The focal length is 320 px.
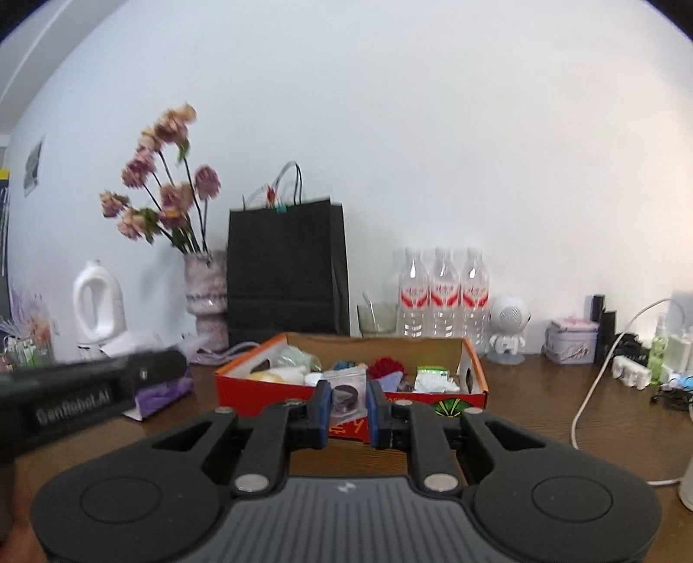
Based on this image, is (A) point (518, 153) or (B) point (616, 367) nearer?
(B) point (616, 367)

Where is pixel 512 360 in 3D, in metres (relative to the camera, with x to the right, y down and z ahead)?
(0.330, 0.097, 0.582)

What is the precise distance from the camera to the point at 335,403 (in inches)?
5.52

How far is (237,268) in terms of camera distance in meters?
0.67

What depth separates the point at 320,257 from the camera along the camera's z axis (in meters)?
0.61

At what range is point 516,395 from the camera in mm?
444

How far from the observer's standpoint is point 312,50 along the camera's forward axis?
2.094 feet

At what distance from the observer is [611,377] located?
1.449ft

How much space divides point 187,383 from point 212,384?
0.06m

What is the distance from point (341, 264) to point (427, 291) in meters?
0.18

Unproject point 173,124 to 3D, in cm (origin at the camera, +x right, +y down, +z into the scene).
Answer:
(-32.0, -34.3, 45.2)

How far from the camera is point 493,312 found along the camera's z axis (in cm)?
59.7

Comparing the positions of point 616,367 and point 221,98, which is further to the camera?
point 221,98

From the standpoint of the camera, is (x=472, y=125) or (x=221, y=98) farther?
(x=221, y=98)

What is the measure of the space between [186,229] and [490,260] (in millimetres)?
677

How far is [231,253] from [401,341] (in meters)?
0.41

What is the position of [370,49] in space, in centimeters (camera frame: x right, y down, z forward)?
(5.7, -65.5, 60.1)

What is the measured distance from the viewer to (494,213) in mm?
610

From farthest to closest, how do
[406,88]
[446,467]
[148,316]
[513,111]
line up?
[148,316], [406,88], [513,111], [446,467]

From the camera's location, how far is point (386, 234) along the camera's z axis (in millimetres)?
683

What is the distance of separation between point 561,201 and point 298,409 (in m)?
0.72

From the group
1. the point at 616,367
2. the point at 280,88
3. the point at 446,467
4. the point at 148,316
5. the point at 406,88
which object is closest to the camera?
the point at 446,467

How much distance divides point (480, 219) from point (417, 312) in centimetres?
24.4
